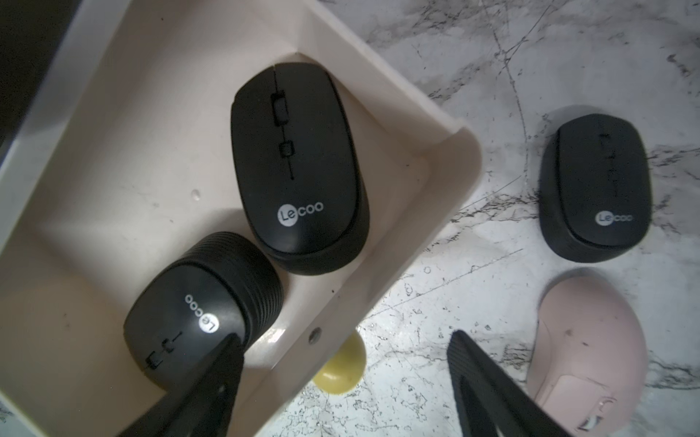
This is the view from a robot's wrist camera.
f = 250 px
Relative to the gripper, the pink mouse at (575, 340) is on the right.
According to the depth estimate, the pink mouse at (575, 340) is 7 inches from the camera.
